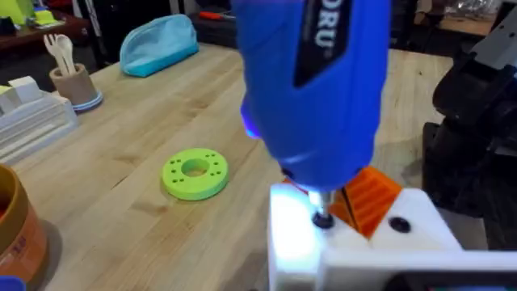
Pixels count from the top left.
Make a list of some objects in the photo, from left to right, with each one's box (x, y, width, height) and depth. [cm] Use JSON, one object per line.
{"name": "brown cup", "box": [0, 165, 48, 126], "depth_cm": 25.3}
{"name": "brown cup", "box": [49, 64, 49, 42], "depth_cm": 52.1}
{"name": "blue white coaster", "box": [73, 91, 30, 21], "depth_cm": 53.0}
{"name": "blue plastic object", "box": [120, 15, 79, 62], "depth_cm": 68.6}
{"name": "green round disc", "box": [162, 149, 67, 51], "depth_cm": 41.1}
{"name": "orange screwdriver", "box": [199, 11, 36, 10], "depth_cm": 81.6}

